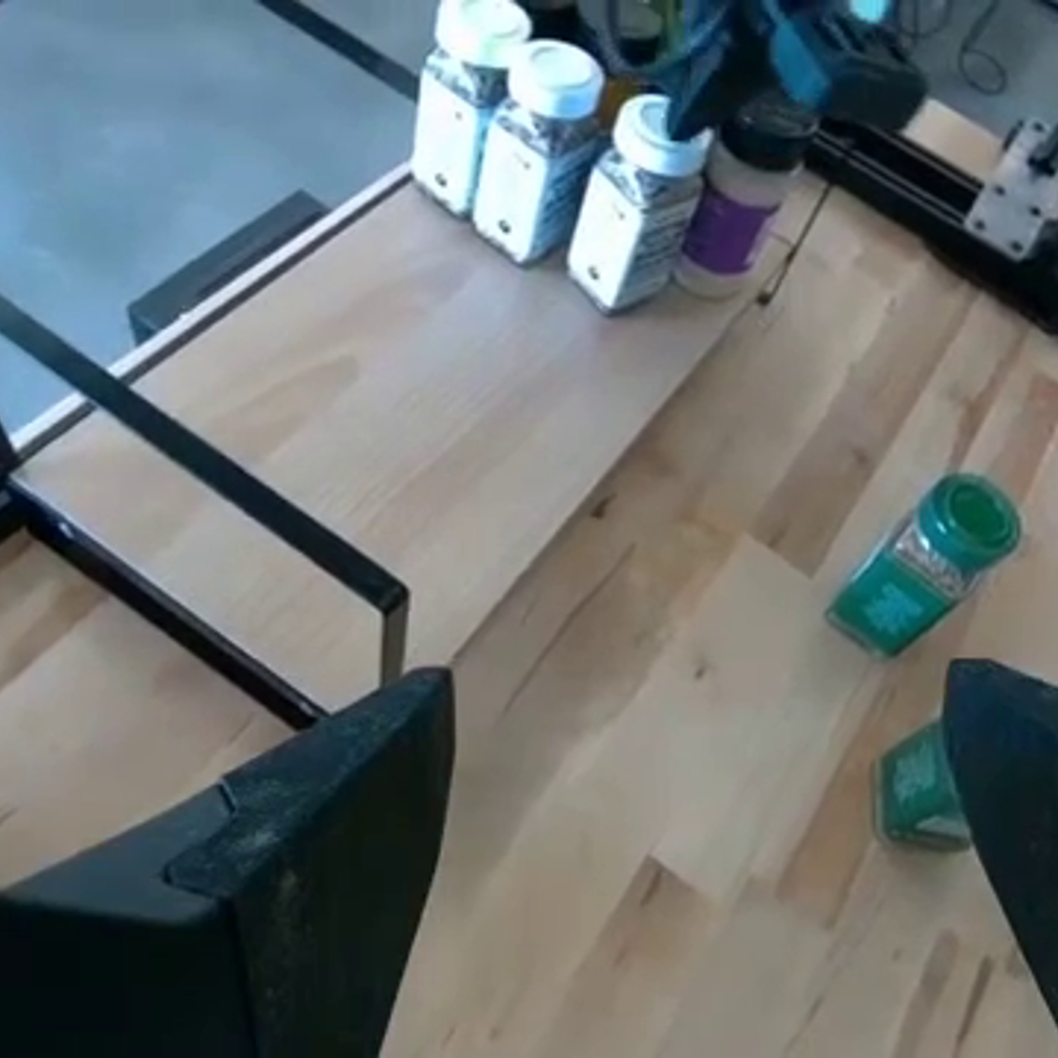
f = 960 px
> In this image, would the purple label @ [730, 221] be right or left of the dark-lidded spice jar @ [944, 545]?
Left
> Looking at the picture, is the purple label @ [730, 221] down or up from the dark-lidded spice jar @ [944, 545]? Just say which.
Up
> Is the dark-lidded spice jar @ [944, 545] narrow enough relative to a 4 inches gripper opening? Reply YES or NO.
YES
